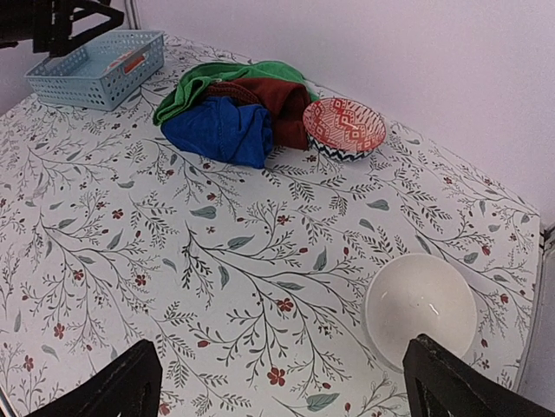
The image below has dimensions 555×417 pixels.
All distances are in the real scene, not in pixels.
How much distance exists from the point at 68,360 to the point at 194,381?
14.8cm

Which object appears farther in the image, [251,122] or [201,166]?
[201,166]

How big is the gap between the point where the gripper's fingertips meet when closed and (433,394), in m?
0.054

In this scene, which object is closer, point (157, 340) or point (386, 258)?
point (157, 340)

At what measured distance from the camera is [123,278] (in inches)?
11.81

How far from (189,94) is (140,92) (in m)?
0.222

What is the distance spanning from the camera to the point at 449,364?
0.225ft

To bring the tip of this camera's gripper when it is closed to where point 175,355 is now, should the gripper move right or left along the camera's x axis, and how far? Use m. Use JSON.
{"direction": "left", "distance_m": 0.104}

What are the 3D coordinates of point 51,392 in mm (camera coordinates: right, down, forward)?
(-247, 202, 211)

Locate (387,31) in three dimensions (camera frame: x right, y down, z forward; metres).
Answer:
(0.171, -0.276, 0.390)

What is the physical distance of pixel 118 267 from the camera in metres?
0.308

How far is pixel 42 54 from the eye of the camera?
0.543 m

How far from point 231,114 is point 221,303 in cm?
22.4

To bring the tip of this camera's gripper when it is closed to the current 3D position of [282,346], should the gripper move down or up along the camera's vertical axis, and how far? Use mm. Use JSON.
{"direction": "down", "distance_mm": 85}

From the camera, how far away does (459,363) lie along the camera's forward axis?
0.067 m

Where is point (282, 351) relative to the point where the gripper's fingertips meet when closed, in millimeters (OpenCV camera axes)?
(2, 89, 174)

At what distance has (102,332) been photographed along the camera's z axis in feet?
0.857

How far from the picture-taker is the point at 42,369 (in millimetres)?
223

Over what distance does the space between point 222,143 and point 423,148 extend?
1.084ft

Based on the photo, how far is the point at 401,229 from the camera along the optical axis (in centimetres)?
35.6

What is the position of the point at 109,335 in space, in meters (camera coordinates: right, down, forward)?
(-0.181, 0.137, 0.260)

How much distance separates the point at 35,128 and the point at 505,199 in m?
0.906

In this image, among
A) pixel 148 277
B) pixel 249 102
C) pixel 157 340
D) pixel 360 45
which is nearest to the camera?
pixel 157 340

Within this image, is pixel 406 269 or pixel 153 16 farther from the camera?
pixel 153 16

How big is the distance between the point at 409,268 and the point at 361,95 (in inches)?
14.06

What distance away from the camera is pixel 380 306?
261mm

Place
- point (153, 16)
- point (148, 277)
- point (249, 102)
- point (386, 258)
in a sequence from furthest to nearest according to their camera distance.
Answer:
1. point (153, 16)
2. point (249, 102)
3. point (386, 258)
4. point (148, 277)
